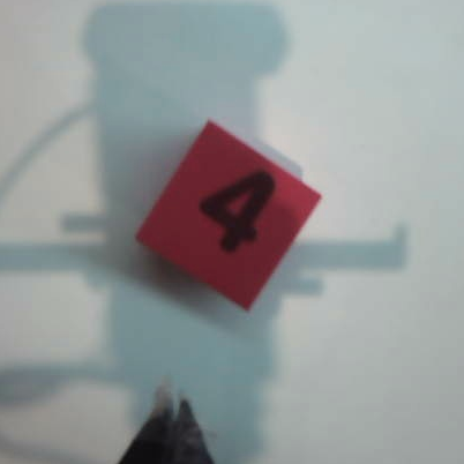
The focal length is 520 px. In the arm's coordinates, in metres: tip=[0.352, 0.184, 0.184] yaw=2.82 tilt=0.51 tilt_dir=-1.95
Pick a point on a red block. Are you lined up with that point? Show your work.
Red block: at (231, 211)
Spot straight below the gripper: (197, 273)
Error right in the picture ≈ 0.014 m
Error up in the picture ≈ 0.031 m
Picture right, in the arm's axes = (cos(yaw), sin(yaw)) = (cos(2.82), sin(2.82)) = (-0.949, 0.316)
Picture up, in the arm's axes = (-sin(yaw), cos(yaw)) = (-0.316, -0.949)
Move = error right × picture right + error up × picture up = 0.014 × (-0.949, 0.316) + 0.031 × (-0.316, -0.949) = (-0.023, -0.025) m
Target = tip + move = (0.352, 0.184) + (-0.023, -0.025) = (0.329, 0.159) m
Length of the move = √((-0.023)² + (-0.025)²) = 0.034 m
Lined up (within 0.02 m)? 0.034 ≥ 0.02, so no
